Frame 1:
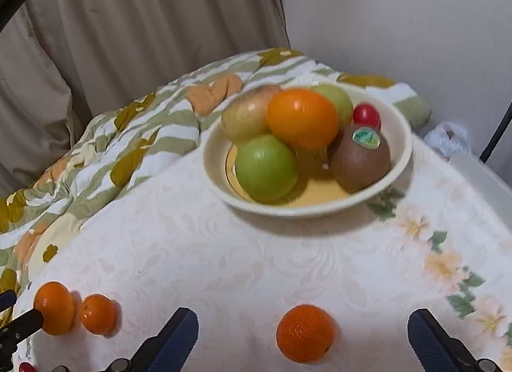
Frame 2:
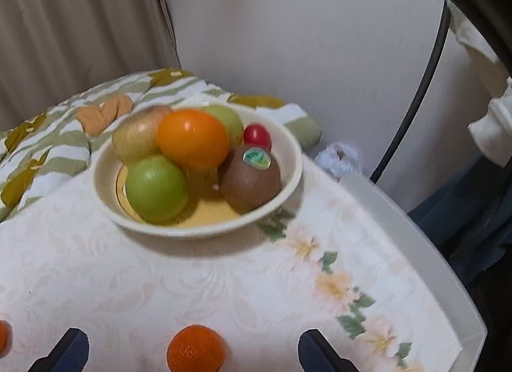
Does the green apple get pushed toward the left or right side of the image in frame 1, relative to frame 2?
right
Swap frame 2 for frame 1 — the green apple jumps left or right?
right
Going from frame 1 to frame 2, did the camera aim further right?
yes
